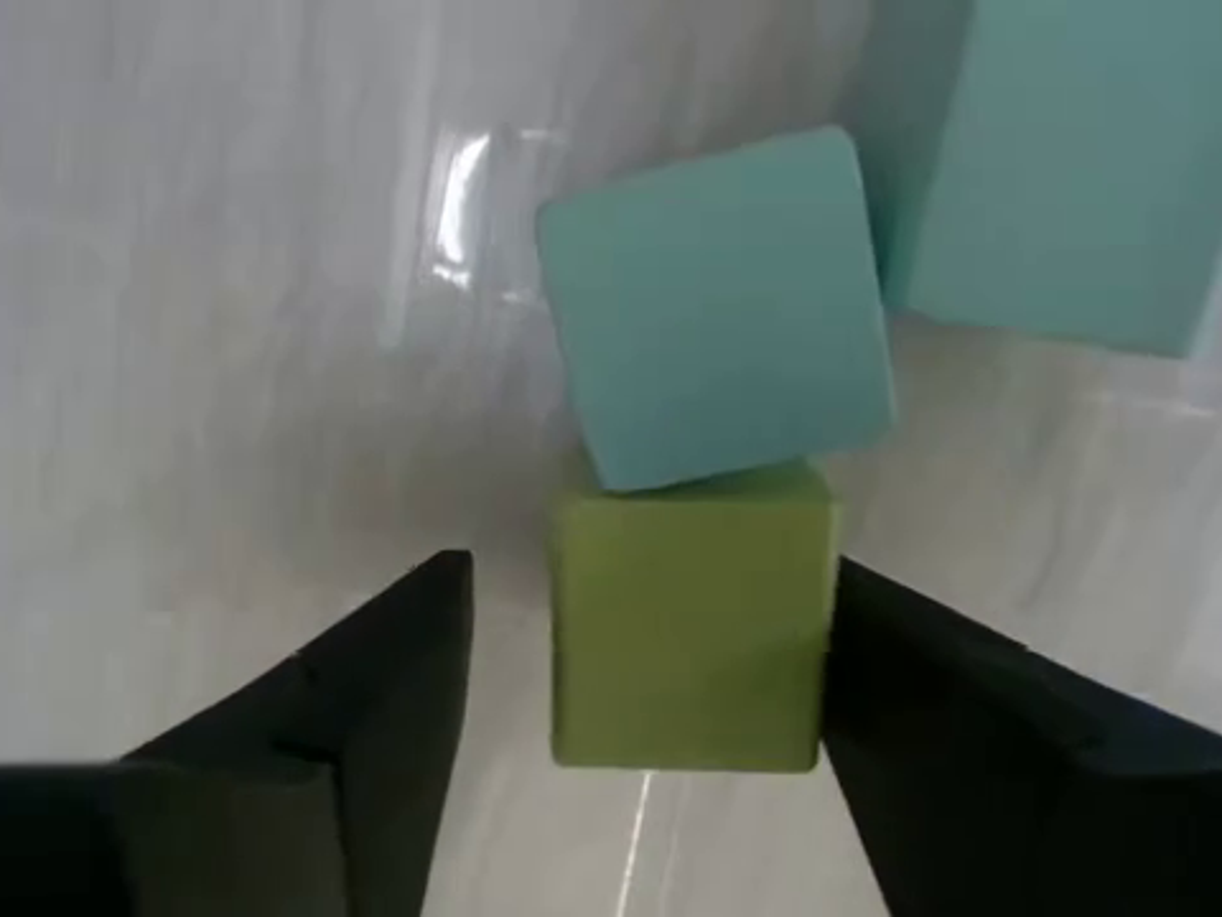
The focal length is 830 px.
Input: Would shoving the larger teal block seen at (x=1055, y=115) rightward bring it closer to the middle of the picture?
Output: no
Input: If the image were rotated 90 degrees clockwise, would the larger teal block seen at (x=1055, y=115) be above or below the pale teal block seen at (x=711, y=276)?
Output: below
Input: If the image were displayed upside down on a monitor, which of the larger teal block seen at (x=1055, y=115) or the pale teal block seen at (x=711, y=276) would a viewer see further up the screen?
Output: the pale teal block
